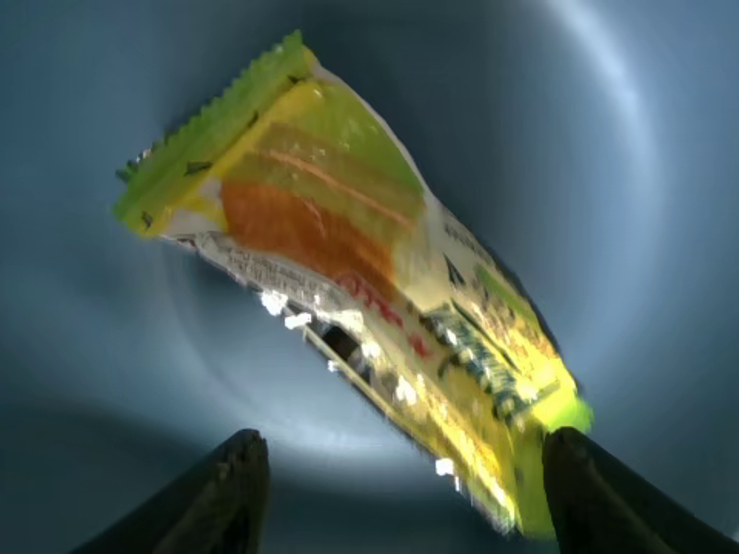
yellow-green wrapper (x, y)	x=367, y=293
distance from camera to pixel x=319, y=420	14.1 centimeters
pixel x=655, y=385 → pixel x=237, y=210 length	11.9 centimeters
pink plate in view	nope
